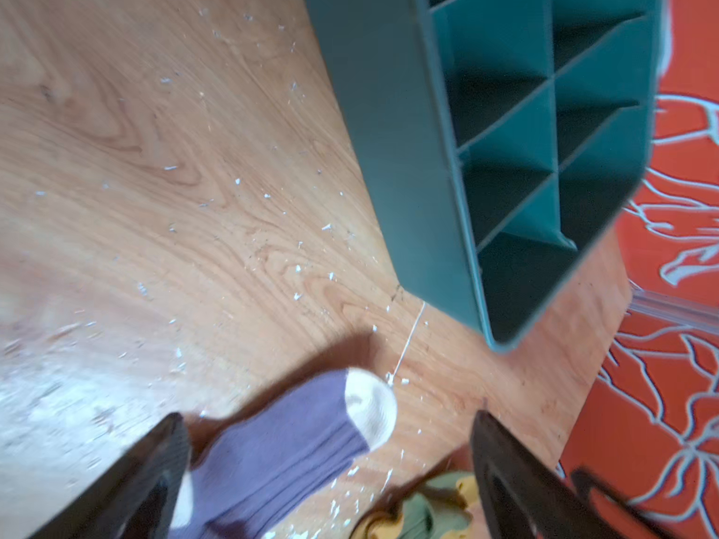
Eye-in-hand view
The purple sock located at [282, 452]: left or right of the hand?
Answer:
Left.
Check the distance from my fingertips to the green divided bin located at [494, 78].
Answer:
234 mm.
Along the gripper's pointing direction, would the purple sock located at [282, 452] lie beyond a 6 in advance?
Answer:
No.
